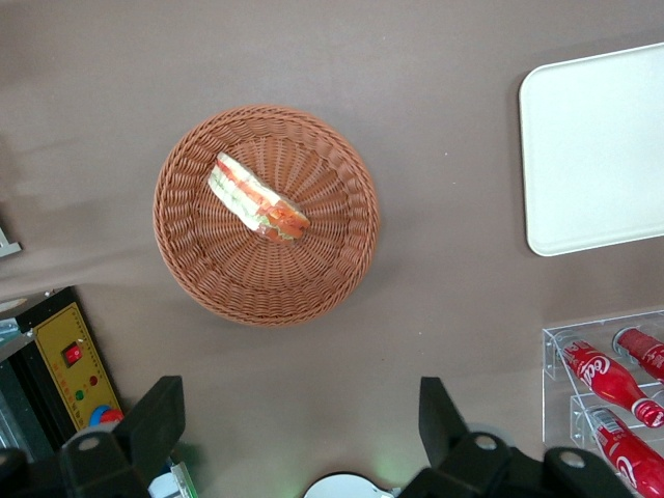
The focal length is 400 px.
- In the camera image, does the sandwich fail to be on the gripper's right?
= yes
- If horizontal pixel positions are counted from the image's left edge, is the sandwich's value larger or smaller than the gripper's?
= smaller
